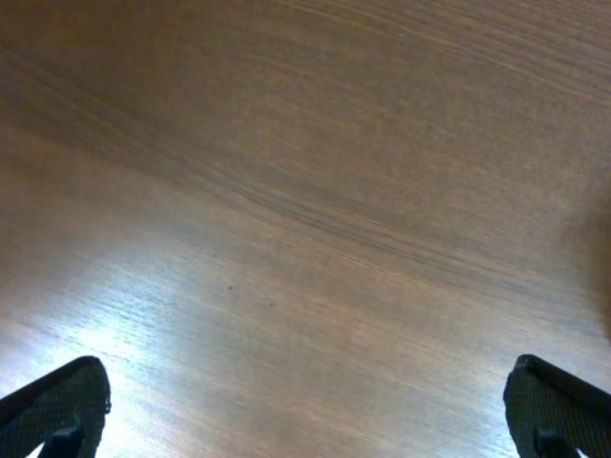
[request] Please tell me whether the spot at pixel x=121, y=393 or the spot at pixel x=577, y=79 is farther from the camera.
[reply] The spot at pixel x=121, y=393
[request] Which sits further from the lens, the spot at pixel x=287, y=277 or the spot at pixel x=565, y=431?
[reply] The spot at pixel x=287, y=277
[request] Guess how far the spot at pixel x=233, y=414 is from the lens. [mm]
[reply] 411 mm
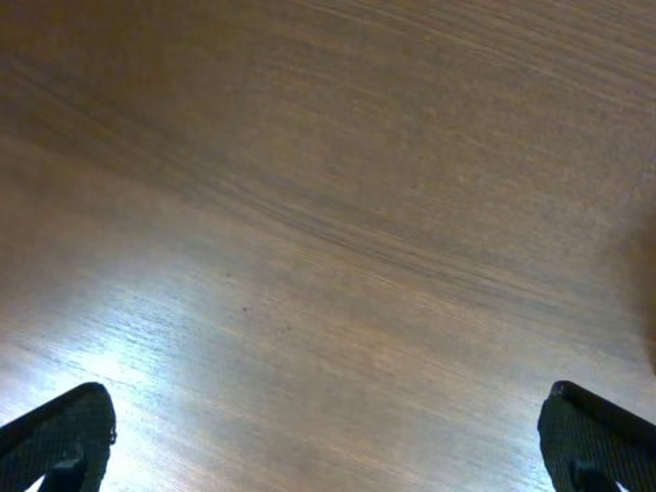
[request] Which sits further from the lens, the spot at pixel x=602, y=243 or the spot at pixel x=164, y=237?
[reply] The spot at pixel x=164, y=237
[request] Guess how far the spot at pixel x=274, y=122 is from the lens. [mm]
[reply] 349 mm
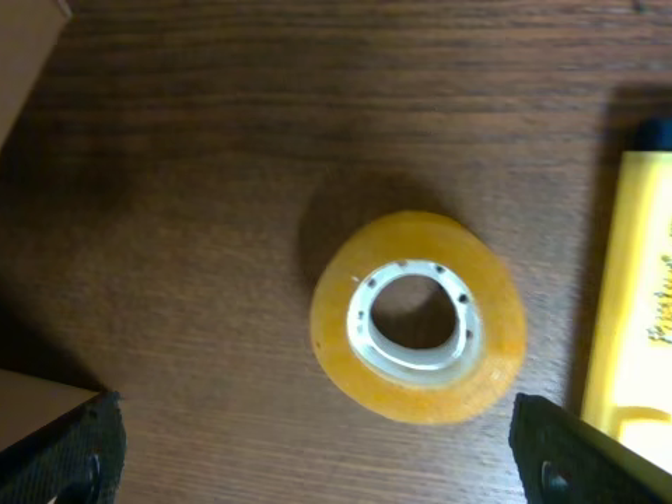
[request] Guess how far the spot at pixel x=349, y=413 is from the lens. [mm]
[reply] 148 mm
